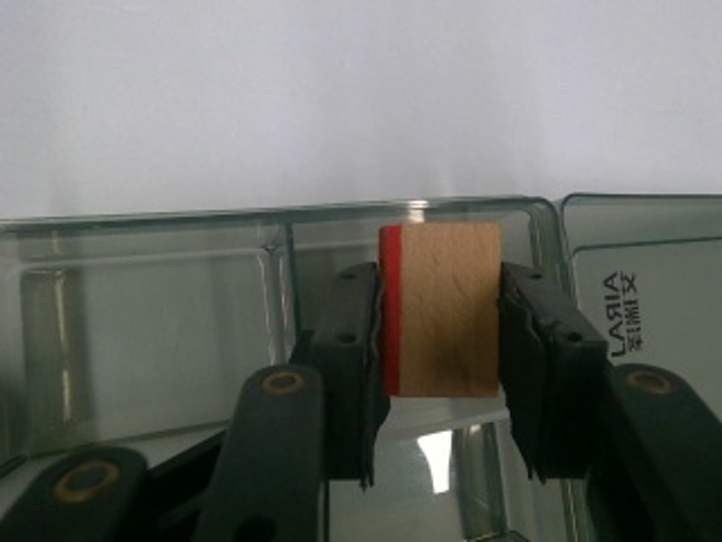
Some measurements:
1. Quick question, how long is the small wooden block in centimetres?
Roughly 2.9 centimeters
2. Measure the width of the small wooden block from the image. Give it in centimetres.
Roughly 2.0 centimeters
